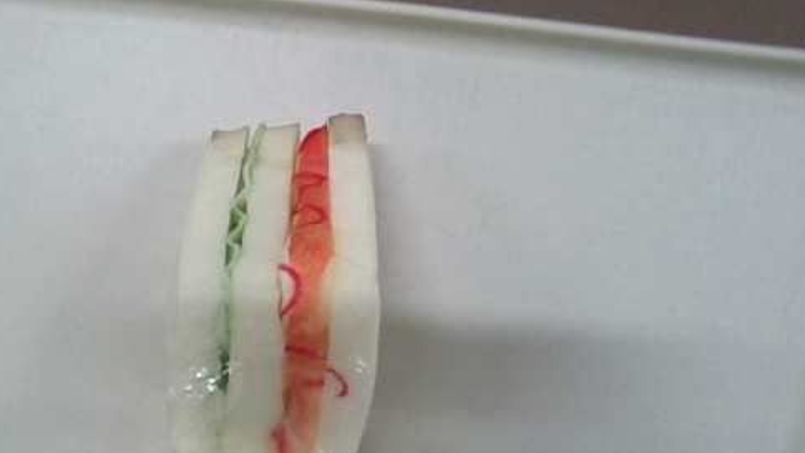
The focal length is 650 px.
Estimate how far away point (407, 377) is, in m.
0.227
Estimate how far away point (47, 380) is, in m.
0.227
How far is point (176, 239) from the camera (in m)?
0.220
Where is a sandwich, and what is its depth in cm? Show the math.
Position in the image: (276, 355)
Endpoints: (172, 373), (373, 389)
Apparent size = √((373 − 172)² + (389 − 373)²) = 202 px
Actual size ≈ 4.4 cm
Distance from the camera = focal length × actual size ÷ apparent size = 650 × 4.4 ÷ 202 = 14.2 cm
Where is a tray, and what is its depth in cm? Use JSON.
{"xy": [606, 309], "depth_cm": 22.5}
